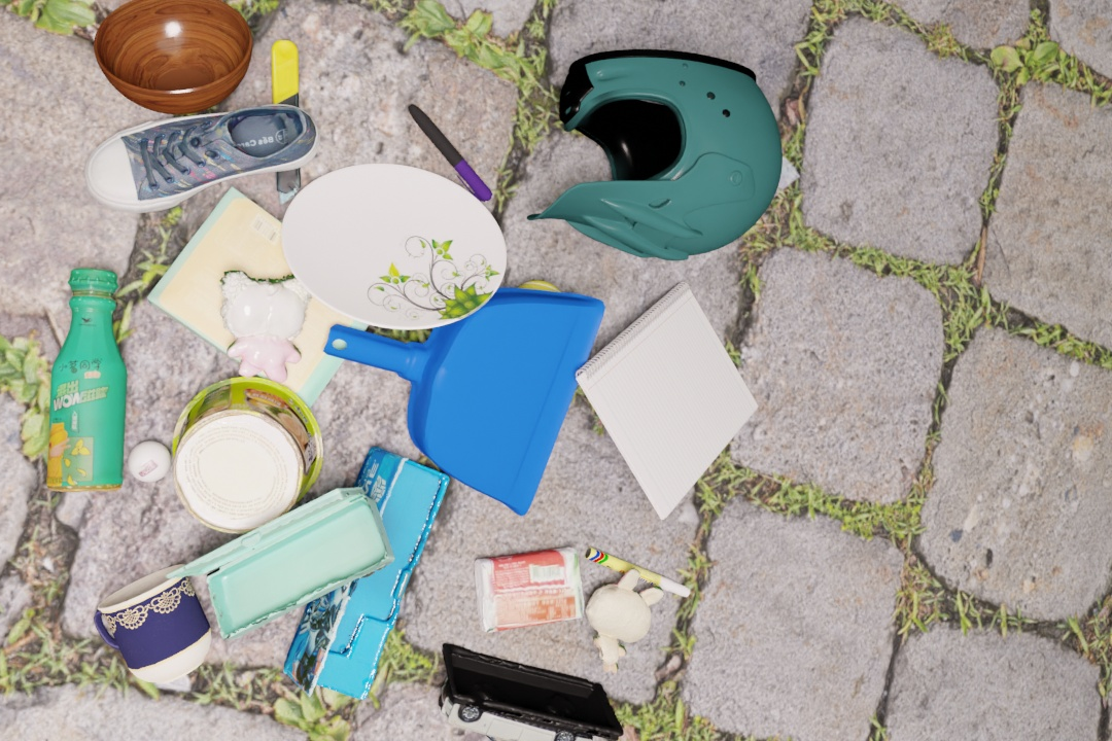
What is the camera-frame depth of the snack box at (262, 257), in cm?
95.9
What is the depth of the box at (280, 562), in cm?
85.7
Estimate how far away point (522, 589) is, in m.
1.002
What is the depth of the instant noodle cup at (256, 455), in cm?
89.9
